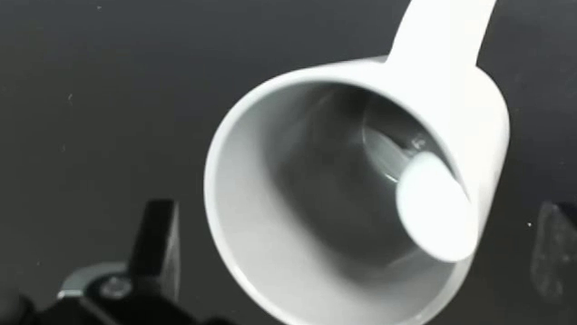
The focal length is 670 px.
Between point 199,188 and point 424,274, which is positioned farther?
point 199,188

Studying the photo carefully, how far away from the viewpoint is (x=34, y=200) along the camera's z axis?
43.6 centimetres

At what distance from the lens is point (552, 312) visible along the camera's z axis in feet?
1.019

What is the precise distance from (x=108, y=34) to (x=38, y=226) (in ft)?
0.488

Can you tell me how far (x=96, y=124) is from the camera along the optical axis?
0.397 m

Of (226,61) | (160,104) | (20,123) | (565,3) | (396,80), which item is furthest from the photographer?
(20,123)

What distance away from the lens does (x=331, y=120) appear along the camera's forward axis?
28.8cm

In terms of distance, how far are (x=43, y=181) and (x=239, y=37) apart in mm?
179

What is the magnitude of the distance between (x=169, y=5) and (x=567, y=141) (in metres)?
0.207

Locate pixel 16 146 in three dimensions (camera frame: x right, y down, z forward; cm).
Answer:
(-18.2, -1.1, 43.1)

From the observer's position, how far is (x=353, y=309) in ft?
0.712

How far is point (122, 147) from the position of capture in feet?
1.289

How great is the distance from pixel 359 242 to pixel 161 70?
0.543ft

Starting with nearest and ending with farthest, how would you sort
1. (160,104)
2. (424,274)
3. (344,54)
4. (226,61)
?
1. (424,274)
2. (344,54)
3. (226,61)
4. (160,104)

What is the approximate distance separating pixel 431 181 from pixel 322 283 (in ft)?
0.202

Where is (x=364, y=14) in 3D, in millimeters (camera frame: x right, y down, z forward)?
(35, -69, 312)

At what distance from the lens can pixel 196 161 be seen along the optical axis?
1.218ft

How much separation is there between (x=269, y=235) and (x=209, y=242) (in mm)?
153

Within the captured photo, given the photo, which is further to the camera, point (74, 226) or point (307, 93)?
point (74, 226)

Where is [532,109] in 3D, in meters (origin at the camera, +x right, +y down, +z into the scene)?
(0.103, -0.023, 0.291)

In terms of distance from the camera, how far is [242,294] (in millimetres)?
381

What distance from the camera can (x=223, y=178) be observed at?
0.215 metres

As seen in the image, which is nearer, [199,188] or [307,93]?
[307,93]
